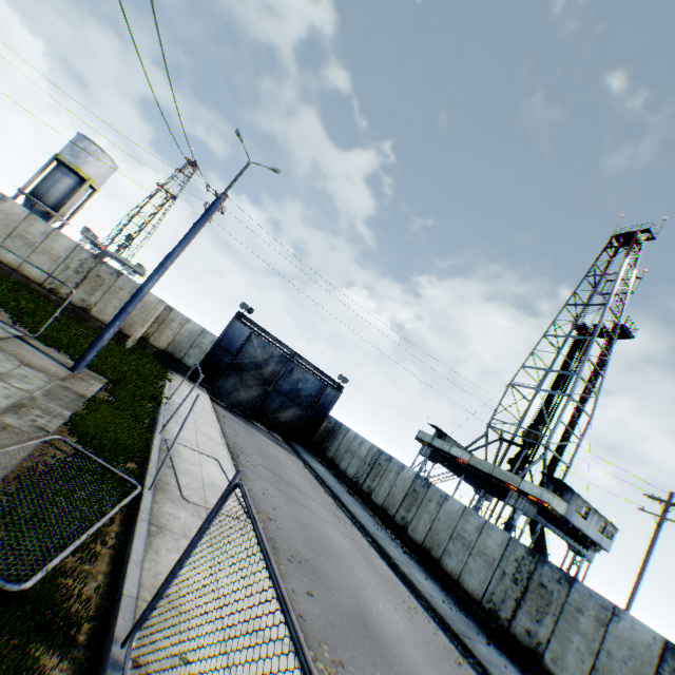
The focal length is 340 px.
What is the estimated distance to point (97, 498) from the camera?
6062 mm

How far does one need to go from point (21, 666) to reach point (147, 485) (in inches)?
171

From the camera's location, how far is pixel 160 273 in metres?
11.9

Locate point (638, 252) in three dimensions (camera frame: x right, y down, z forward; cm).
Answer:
(3025, -853, 3391)

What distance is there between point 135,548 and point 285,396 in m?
22.2

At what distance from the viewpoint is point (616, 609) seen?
1051 centimetres

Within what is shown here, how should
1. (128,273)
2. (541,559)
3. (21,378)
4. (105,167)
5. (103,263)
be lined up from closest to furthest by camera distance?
(21,378)
(541,559)
(103,263)
(105,167)
(128,273)

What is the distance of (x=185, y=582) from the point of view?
532cm

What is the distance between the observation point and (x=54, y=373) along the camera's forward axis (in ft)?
32.4

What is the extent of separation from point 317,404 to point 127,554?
23.4 m

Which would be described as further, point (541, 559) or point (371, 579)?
point (541, 559)

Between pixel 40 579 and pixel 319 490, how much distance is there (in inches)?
592

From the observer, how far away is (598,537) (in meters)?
23.9

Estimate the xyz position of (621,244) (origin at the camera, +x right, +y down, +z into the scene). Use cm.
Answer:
(3032, -996, 3600)

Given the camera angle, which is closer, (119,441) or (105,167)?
(119,441)

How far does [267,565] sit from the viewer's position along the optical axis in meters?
2.68

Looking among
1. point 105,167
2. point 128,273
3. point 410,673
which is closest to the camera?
point 410,673

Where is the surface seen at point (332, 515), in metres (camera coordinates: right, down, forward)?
(-0.21, 8.00, 15.20)

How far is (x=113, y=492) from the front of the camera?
6488 mm

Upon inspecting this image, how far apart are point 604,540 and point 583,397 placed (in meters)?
10.6

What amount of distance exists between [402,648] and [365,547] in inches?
226

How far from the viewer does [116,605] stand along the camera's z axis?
4.36 metres

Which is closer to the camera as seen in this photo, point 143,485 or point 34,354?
point 143,485
